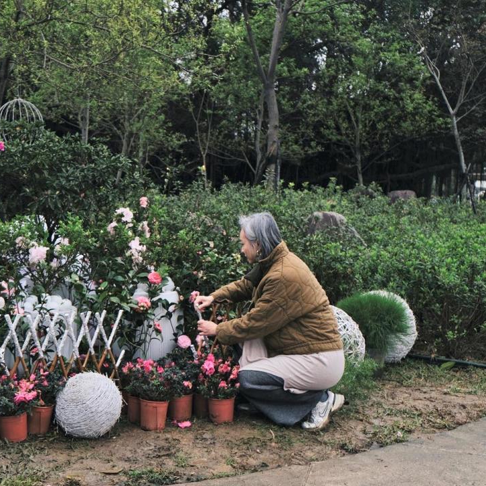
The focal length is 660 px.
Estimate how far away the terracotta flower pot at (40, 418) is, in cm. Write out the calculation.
Edges: (40, 406), (40, 435)
Real size: about 17.9 cm
Size in pixels = 435 - 406 = 29 px
Depth = focal length * real size / size in pixels = 660 * 17.9 / 29 = 407.4 cm
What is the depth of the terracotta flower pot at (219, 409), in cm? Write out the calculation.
Edges: (208, 410), (234, 410)
Real size: about 17.1 cm
Size in pixels = 234 - 208 = 26 px
Depth = focal length * real size / size in pixels = 660 * 17.1 / 26 = 434.1 cm
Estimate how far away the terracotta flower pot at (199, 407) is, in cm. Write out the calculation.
Edges: (200, 394), (200, 419)
Real size: about 16.7 cm
Size in pixels = 419 - 394 = 25 px
Depth = focal length * real size / size in pixels = 660 * 16.7 / 25 = 440.9 cm
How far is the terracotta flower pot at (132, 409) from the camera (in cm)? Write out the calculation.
Edges: (132, 395), (134, 424)
Real size: about 18.6 cm
Size in pixels = sqrt((134 - 132)^2 + (424 - 395)^2) = 29 px
Depth = focal length * real size / size in pixels = 660 * 18.6 / 29 = 423.3 cm
